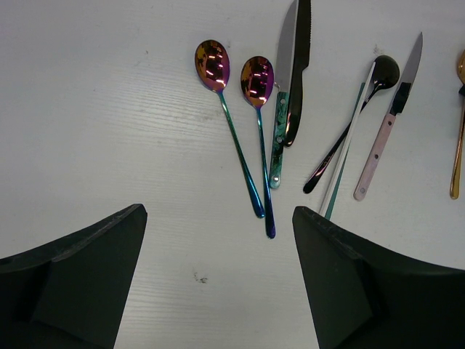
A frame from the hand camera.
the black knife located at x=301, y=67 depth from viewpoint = 340 mm
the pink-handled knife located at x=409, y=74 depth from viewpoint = 359 mm
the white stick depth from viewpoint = 340 mm
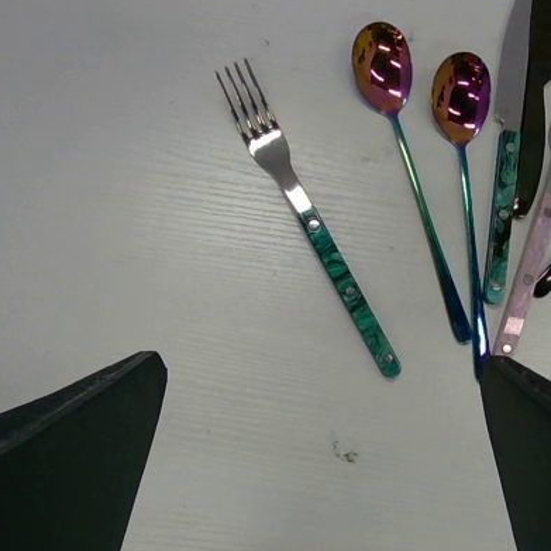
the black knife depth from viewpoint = 370 mm
